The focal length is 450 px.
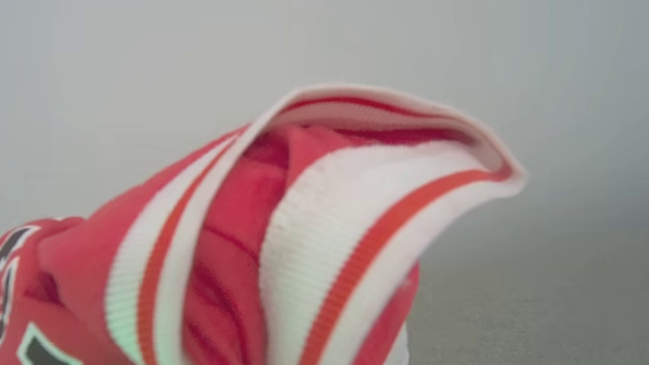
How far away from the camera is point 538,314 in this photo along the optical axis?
52.4 centimetres

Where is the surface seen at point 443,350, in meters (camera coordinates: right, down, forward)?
(0.123, 0.177, 0.484)

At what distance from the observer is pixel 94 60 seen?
44.8cm

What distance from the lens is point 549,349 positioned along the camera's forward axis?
49.1cm

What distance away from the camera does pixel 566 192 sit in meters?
0.701

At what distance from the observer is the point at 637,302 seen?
21.33 inches

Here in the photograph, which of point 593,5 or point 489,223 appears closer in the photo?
point 593,5

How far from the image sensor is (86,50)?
440mm

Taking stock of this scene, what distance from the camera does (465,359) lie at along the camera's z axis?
477mm

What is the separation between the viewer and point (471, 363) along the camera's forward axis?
474 mm

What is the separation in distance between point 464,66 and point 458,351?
0.307 meters

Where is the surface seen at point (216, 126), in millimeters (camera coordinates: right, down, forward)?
(-130, -67, 524)

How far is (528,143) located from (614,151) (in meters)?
0.132

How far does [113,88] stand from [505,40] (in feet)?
1.407

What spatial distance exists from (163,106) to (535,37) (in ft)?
1.356

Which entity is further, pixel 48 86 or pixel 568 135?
pixel 568 135

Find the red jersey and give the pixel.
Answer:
[57, 333]

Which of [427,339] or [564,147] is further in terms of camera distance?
[564,147]
